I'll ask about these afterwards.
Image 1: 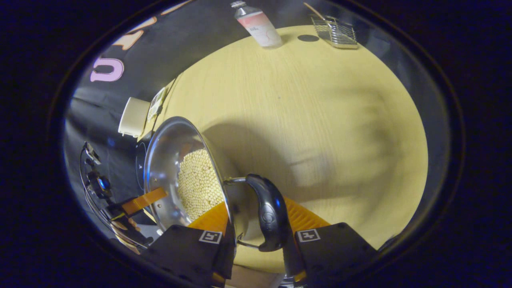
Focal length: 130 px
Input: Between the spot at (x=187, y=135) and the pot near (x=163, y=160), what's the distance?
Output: Roughly 10.8 cm.
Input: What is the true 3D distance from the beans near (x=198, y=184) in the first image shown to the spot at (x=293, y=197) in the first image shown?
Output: Roughly 18.3 cm.
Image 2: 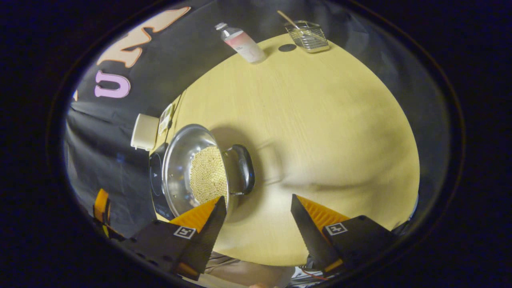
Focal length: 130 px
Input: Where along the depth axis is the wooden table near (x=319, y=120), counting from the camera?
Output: Roughly 19.7 cm.
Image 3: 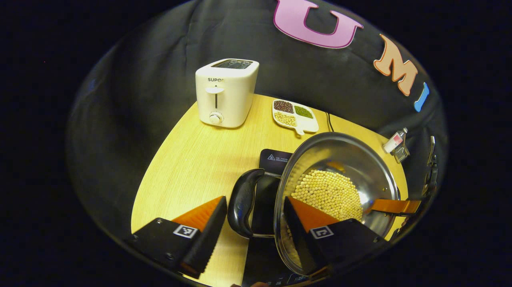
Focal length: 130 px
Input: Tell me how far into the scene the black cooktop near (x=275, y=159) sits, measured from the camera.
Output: Roughly 21.0 cm.
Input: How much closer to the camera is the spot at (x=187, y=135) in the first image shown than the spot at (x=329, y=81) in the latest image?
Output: 11.9 cm.
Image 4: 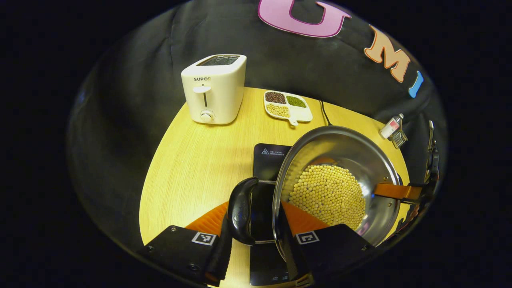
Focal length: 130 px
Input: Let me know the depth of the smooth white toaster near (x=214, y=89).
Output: Roughly 21.0 cm.
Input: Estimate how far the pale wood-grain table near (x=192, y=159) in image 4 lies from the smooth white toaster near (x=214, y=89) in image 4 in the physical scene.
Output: Roughly 16.3 cm.
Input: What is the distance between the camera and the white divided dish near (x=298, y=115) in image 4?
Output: Roughly 35.2 cm.
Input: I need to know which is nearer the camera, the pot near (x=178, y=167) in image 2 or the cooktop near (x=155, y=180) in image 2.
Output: The pot.
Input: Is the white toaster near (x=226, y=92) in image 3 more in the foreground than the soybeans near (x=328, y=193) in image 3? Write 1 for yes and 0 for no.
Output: 0
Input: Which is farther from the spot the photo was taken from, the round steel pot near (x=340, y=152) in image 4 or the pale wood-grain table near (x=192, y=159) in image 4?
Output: The pale wood-grain table.
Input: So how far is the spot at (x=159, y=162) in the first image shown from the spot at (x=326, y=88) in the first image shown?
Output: Roughly 39.0 cm.
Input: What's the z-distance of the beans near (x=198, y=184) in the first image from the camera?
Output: Roughly 23.1 cm.
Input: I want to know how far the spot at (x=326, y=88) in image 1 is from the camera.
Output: Roughly 16.5 cm.
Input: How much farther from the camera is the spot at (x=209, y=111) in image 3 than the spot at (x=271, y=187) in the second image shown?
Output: 3.8 cm.
